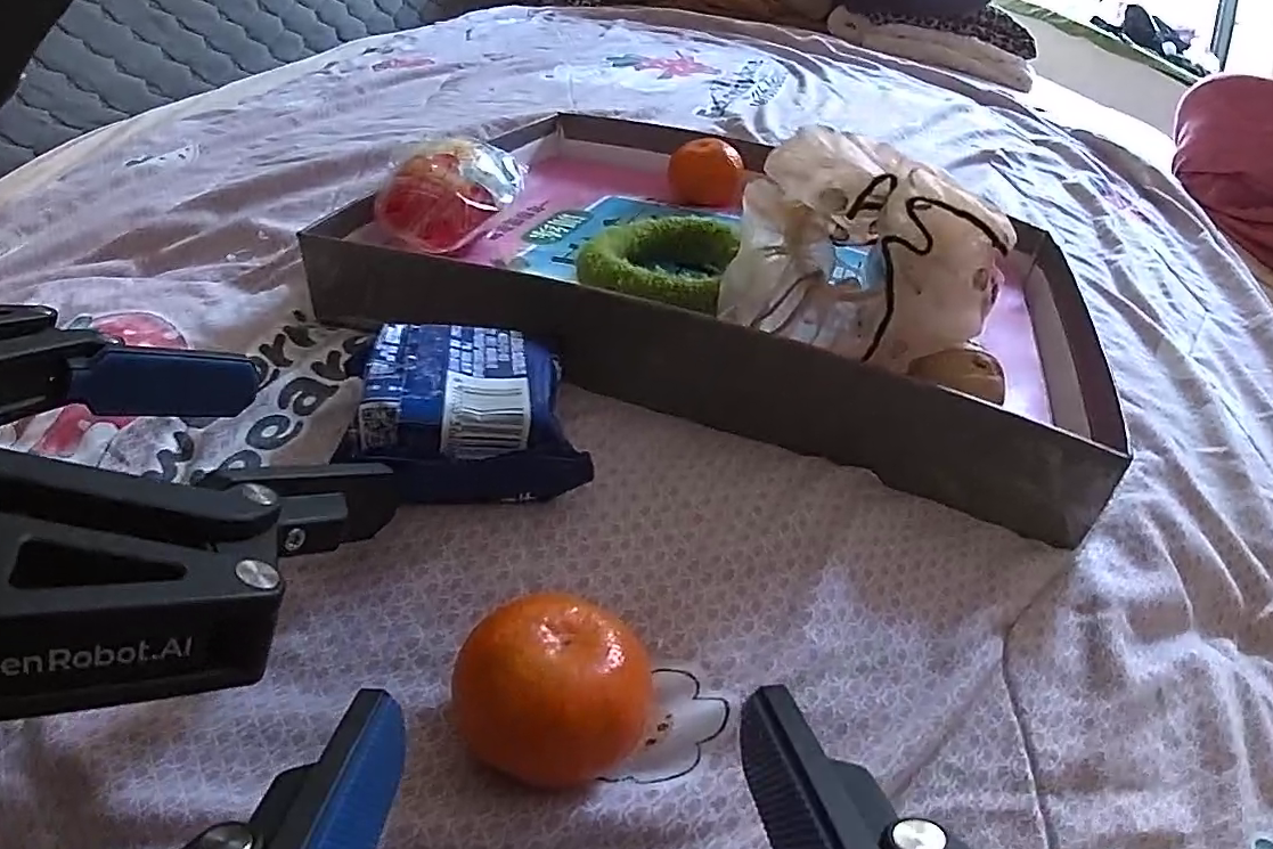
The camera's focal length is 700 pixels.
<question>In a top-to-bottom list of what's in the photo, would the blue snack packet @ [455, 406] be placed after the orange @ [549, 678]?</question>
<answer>No.</answer>
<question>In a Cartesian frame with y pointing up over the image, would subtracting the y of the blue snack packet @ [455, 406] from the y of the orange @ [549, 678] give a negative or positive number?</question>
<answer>Negative.</answer>
